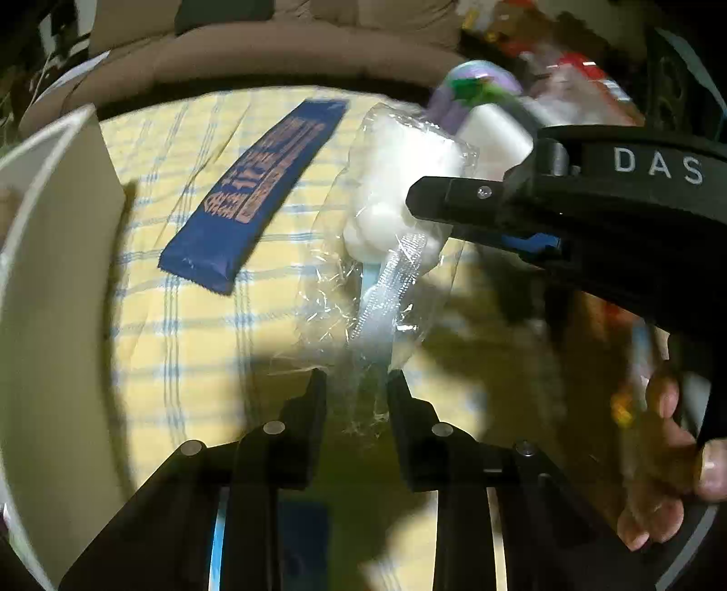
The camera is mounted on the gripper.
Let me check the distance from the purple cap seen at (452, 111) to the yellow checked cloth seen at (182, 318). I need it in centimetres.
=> Roughly 41.7 cm in a straight line.
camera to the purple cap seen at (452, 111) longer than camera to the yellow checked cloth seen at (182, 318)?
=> Yes.
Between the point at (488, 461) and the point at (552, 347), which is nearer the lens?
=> The point at (488, 461) sits closer.
